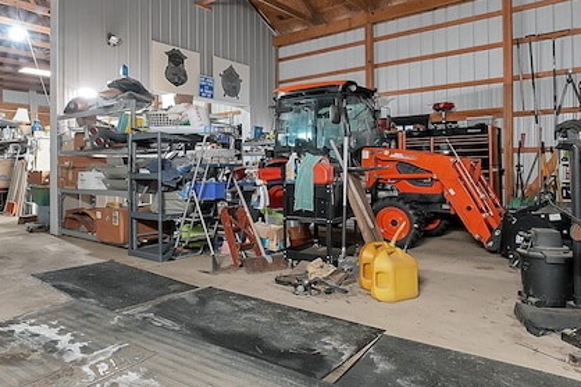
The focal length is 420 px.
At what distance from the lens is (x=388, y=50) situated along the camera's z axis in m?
9.97

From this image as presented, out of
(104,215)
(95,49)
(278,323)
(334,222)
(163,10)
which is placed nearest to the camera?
(278,323)

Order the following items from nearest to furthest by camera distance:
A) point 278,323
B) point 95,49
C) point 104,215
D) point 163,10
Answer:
point 278,323
point 104,215
point 95,49
point 163,10

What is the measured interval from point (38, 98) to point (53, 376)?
19.3m

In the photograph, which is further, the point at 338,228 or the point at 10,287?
the point at 338,228

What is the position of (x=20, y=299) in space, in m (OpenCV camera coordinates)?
(-2.16, 0.85, 3.16)

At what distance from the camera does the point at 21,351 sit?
7.45 ft

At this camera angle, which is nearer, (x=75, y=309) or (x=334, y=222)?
(x=75, y=309)

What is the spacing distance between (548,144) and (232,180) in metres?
6.32

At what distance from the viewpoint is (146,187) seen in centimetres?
531

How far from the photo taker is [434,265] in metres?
4.91

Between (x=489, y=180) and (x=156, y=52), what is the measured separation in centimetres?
686

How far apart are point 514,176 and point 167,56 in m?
7.30

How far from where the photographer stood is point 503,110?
28.6 ft

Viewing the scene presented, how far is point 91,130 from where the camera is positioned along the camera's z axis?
566cm

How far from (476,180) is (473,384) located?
4.33 metres

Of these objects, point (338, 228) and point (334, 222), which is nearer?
point (334, 222)

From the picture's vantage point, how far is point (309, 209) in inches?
178

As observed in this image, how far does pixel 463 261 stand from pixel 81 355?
4.24 meters

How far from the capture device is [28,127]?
9867 mm

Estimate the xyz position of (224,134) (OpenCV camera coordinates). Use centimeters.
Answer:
(-89, -79, 541)

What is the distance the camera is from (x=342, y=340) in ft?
8.81

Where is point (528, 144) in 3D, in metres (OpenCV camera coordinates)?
(4.44, -0.98, 8.53)
